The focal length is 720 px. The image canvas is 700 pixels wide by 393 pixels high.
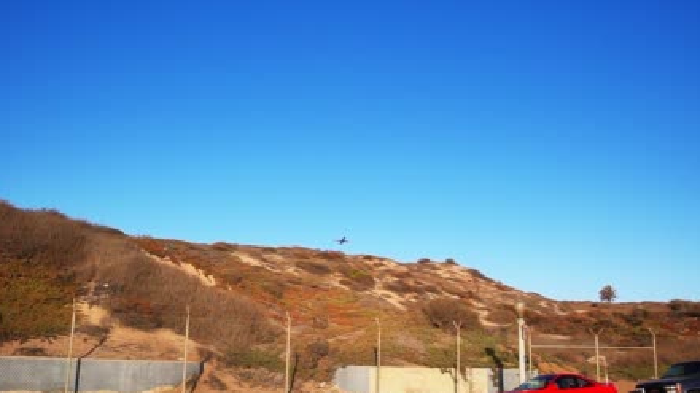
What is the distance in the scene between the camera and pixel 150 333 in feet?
98.7

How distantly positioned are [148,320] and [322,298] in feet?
46.7

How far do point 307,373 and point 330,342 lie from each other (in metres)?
3.90

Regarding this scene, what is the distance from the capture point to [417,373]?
86.9 feet

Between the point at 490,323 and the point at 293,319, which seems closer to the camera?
the point at 293,319

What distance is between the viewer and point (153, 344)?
29.0 meters

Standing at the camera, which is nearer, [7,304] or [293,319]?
[7,304]

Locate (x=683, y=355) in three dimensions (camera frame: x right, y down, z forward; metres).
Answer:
(19.25, 9.18, 41.89)

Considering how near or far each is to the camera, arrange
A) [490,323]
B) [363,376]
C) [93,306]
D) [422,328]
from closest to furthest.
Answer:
[363,376]
[93,306]
[422,328]
[490,323]

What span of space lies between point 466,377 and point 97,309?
15892 millimetres

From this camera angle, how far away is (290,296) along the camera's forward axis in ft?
139

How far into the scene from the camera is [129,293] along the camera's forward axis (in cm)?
3357

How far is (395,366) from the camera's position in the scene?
2785 cm

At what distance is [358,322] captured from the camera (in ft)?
124

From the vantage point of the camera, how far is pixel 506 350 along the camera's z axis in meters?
34.7

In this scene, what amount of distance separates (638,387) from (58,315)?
71.2ft

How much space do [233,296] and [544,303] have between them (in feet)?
127

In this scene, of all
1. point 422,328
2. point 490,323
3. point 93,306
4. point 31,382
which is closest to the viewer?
point 31,382

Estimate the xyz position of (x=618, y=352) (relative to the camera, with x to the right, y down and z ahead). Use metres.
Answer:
(15.06, 8.75, 40.76)

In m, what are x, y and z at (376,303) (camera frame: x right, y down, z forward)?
(1.63, 6.61, 44.99)

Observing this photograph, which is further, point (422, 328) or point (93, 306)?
point (422, 328)

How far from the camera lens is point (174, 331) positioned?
100 ft

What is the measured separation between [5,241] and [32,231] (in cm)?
173
